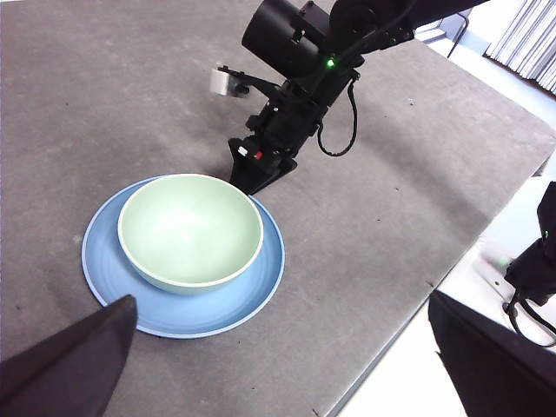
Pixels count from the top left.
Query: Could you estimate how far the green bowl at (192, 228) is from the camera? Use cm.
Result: 44.6
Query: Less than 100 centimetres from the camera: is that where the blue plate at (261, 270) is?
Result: yes
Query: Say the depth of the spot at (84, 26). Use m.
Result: 0.667
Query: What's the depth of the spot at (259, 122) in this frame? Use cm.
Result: 44.5
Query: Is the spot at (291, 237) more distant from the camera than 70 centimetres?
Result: no
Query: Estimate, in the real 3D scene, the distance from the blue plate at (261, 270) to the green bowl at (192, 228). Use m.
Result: 0.093
